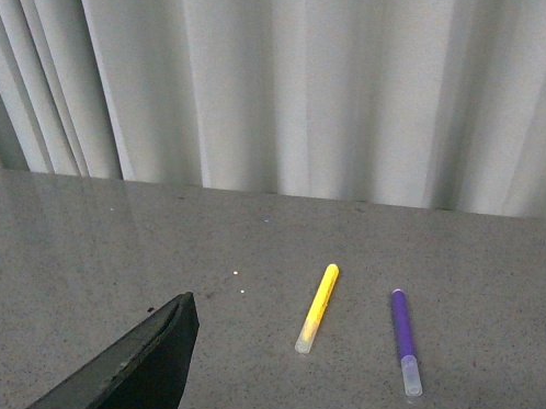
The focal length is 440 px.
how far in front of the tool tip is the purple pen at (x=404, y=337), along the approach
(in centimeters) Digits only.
24.7
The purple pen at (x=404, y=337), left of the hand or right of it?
right
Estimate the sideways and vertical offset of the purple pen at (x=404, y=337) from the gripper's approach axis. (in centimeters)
6.7 right; 25.5 down
